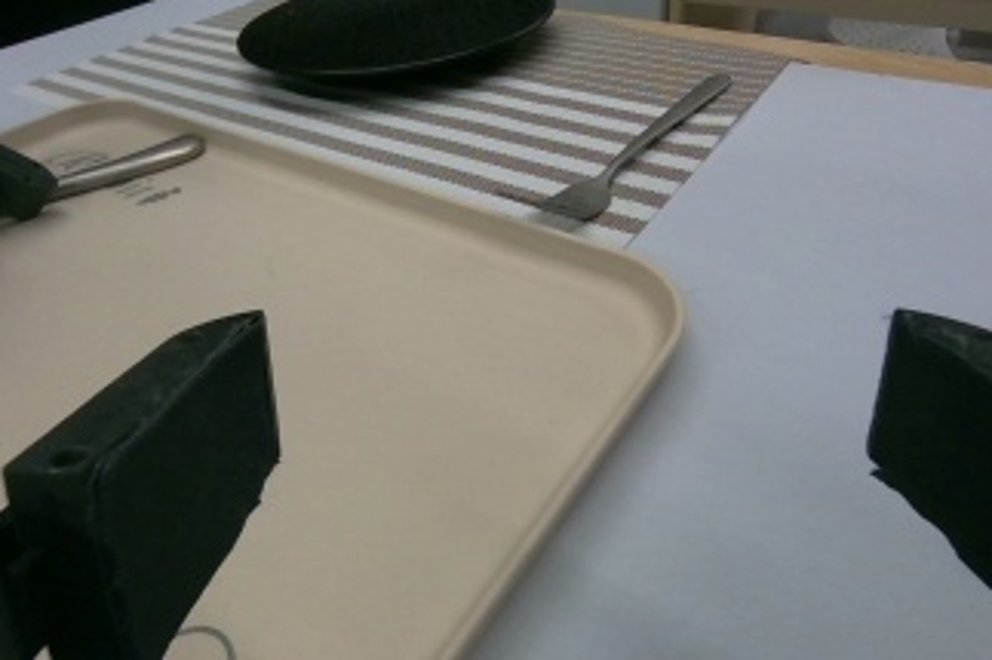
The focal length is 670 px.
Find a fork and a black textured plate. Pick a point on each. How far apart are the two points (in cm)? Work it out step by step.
Fork: pixel (581, 201), depth ~ 28.0 cm
Black textured plate: pixel (394, 23), depth ~ 46.5 cm
Gap across the image ~ 18.8 cm
Depth gap = 46.5 - 28.0 = 18.5 cm
Straight-line distance = sqrt(gap across the image**2 + depth gap**2) = sqrt(18.8**2 + 18.5**2) = 26.4 cm
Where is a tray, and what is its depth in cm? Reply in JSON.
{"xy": [474, 330], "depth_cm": 22.3}
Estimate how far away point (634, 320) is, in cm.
21.9
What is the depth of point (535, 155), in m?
0.317
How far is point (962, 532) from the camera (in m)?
0.081
